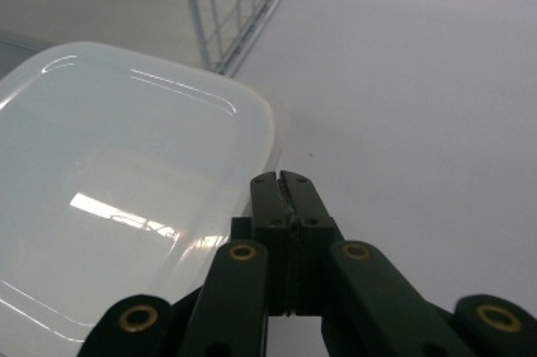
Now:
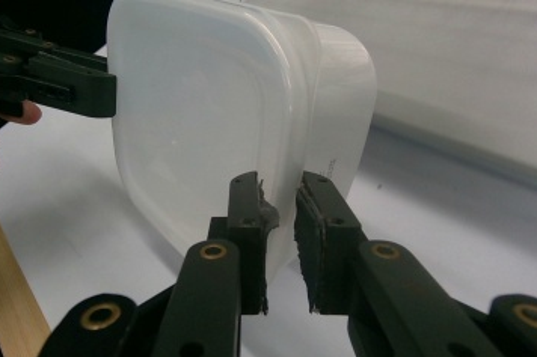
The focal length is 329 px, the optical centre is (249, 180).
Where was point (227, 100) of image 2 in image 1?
out of view
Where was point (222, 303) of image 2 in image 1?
on the gripper
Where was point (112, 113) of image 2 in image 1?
moved
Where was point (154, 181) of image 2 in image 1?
out of view
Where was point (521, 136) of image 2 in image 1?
[115, 38]
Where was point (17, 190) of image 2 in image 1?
out of view
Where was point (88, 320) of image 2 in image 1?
on the gripper
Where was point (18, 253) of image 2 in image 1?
out of view
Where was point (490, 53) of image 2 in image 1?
out of view
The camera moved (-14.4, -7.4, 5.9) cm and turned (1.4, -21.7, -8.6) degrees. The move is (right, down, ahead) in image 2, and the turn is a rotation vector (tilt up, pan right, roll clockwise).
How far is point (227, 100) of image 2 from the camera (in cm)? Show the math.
In image 1: out of view, so can't triangulate
Estimated depth ≈ 12.0 cm
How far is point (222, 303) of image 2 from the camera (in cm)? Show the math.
In image 1: it moves with the camera, so can't triangulate
Estimated depth ≈ 5.4 cm
